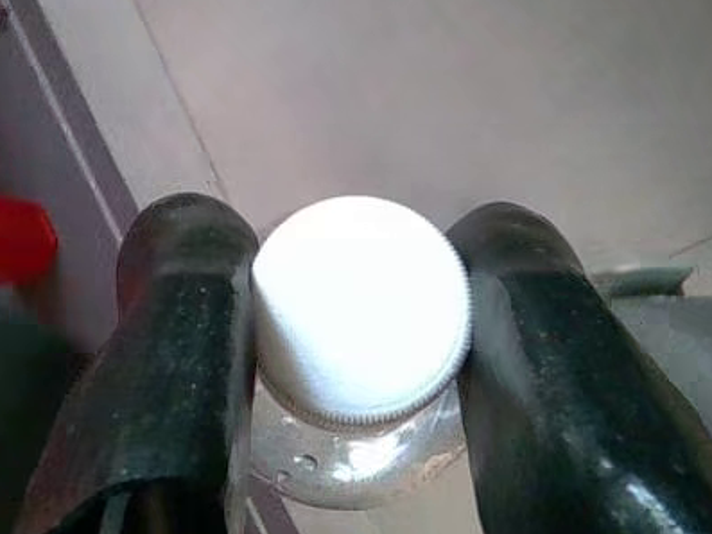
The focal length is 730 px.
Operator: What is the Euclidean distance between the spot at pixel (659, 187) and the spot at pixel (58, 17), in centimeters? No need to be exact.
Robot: 57 cm
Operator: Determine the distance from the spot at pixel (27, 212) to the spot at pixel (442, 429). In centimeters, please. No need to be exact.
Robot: 66 cm
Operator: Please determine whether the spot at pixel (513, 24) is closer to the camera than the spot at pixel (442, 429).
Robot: no
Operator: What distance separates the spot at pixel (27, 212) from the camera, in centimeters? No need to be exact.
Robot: 67 cm
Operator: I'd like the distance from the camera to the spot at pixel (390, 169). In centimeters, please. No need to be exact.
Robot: 65 cm
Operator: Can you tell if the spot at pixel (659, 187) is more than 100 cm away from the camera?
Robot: no
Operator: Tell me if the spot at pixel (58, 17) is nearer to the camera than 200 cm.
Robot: yes
